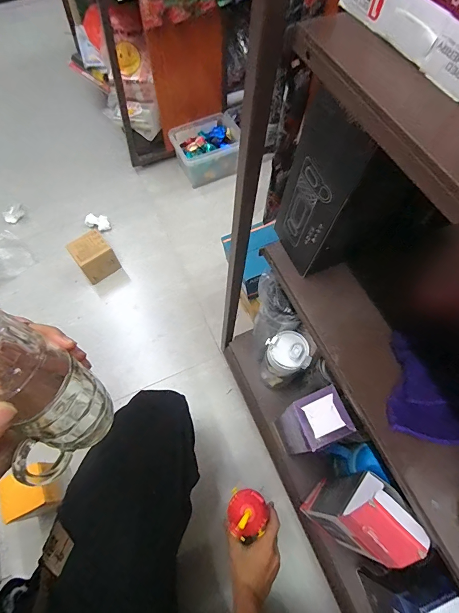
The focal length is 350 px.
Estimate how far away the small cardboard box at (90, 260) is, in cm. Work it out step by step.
Endpoints: (80, 236), (108, 276)
Actual span ≈ 14.6 cm
Span in pixels = √((108 - 80)² + (276 - 236)²) = 49 px
Depth = focal length × actual span / span in pixels = 350 × 14.6 / 49 = 104.3 cm
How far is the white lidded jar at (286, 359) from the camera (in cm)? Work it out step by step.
Endpoints: (284, 330), (284, 385)
Actual span ≈ 10.7 cm
Span in pixels = 385 - 330 = 55 px
Depth = focal length × actual span / span in pixels = 350 × 10.7 / 55 = 68.1 cm
